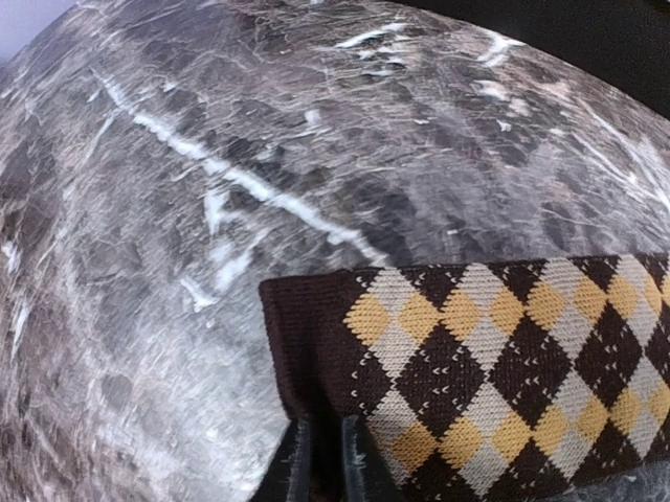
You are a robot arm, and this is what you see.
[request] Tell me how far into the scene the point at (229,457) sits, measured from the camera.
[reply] approximately 3.9 inches
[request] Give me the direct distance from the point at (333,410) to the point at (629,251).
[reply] approximately 4.8 inches
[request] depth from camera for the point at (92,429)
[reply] approximately 4.3 inches
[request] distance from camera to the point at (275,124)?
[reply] approximately 5.8 inches
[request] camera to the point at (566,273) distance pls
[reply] approximately 3.9 inches
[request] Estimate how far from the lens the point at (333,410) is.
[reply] approximately 3.8 inches
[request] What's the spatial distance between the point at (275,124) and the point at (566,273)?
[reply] approximately 5.0 inches
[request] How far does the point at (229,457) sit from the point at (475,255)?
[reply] approximately 4.1 inches
